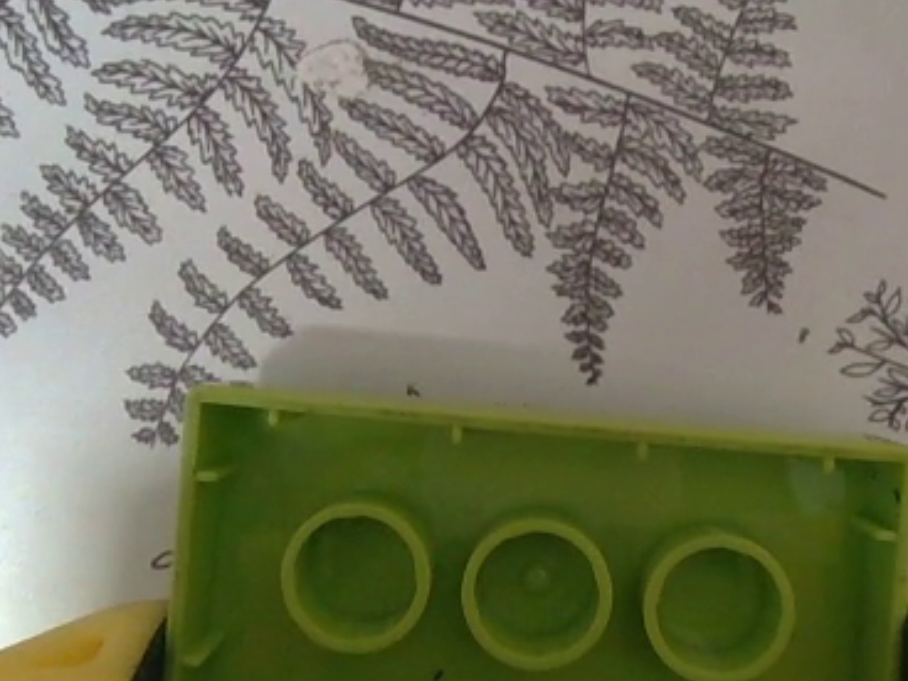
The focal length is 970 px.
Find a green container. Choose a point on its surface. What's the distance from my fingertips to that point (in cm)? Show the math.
Where the fingertips would meet: pixel (525, 650), depth ~ 9.3 cm
Green container: pixel (487, 593), depth ~ 8.8 cm
Forward = object depth - fingertip depth = 8.8 - 9.3 = -0.5 cm
Right of the fingertips ~ -0.4 cm
Down from the fingertips ~ -0.7 cm
Total distance = sqrt(forward**2 + right**2 + down**2) = sqrt((-0.5)**2 + (-0.4)**2 + (-0.7)**2) = 0.9 cm
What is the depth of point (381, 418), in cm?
8.7
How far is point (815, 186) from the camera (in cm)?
9.7
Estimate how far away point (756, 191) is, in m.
0.098
